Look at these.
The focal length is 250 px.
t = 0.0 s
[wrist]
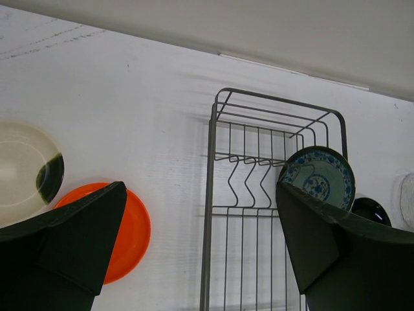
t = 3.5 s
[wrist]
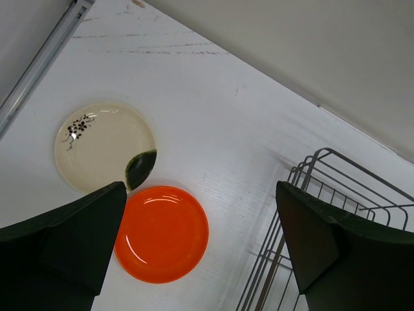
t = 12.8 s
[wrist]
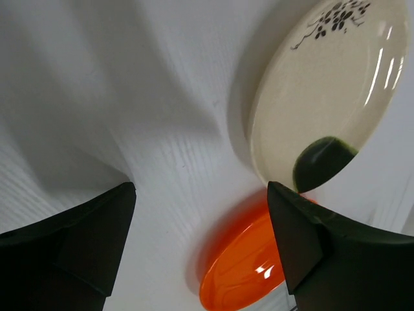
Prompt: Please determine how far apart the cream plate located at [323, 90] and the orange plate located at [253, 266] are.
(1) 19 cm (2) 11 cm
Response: (1)

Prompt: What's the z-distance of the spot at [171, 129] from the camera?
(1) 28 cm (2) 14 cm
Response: (2)

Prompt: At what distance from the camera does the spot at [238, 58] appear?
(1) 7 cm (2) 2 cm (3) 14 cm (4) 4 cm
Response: (3)

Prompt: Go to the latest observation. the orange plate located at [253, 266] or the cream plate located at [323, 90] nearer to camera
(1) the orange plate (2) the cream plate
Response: (2)

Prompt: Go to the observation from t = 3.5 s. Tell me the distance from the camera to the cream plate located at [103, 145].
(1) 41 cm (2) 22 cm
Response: (1)

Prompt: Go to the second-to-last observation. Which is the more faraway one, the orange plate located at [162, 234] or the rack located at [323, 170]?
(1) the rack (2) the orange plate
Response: (1)

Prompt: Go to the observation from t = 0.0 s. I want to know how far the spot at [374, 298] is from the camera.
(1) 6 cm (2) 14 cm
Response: (1)

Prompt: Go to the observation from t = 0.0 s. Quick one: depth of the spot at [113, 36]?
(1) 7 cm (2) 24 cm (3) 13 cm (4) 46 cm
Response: (4)

